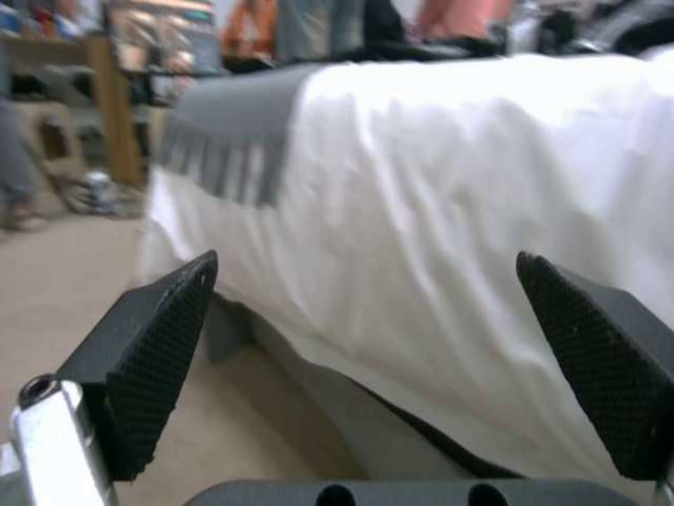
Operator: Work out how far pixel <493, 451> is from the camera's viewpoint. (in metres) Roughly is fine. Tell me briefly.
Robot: Pixel <493, 451> is at a depth of 0.34 metres.
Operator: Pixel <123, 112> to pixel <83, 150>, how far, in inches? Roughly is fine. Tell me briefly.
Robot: The 3D distance between pixel <123, 112> and pixel <83, 150> comes to 29 inches.
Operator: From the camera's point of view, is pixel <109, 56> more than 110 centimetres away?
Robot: Yes
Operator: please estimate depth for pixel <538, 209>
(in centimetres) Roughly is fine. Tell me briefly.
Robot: Seen from the camera, pixel <538, 209> lies at a depth of 26 centimetres.
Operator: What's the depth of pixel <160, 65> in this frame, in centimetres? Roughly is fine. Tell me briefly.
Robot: Pixel <160, 65> is at a depth of 188 centimetres.
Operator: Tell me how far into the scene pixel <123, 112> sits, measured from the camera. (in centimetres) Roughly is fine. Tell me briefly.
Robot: Pixel <123, 112> is at a depth of 217 centimetres.
